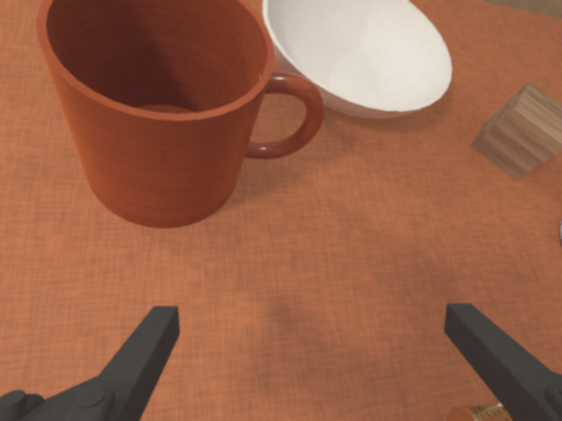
camera-nearest of the point at [401, 20] and the mug at [173, 78] = mug at [173, 78]
the point at [10, 157] distance from viewpoint (centimeters) = 20
d(the bowl at [361, 53], the cube at [521, 132]) (centimeters) = 14
depth separation the point at [442, 274] to the bowl at [361, 53] (centimeters) = 8
the cube at [521, 132] camera depth (centimeters) = 28
depth reading for the point at [36, 126] (centimeters) = 21
depth of the point at [154, 404] (centimeters) = 17
